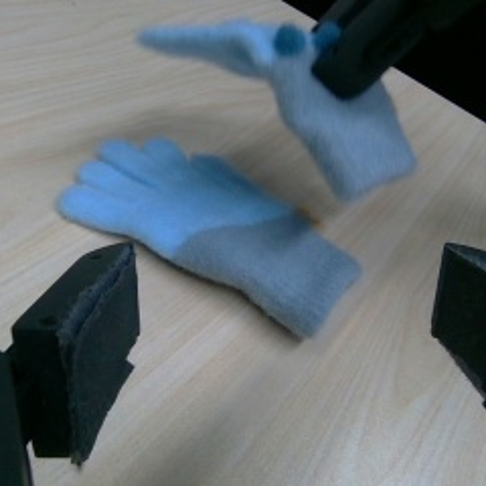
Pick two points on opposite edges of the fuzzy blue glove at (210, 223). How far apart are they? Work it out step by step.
Physical span: about 12.9 cm
Opposite edges: (89, 162), (344, 290)
Span in the image = sqrt((344 - 89)^2 + (290 - 162)^2) = 285 px
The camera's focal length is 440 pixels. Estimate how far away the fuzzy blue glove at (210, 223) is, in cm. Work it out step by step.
Depth = focal length * physical span / span in the image = 440 * 12.9 / 285 = 19.9 cm
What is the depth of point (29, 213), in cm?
17.9
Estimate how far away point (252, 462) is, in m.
0.139
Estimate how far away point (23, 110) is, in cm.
22.2
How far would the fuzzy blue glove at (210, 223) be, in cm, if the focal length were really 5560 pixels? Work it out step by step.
Depth = focal length * physical span / span in the image = 5560 * 12.9 / 285 = 251.7 cm
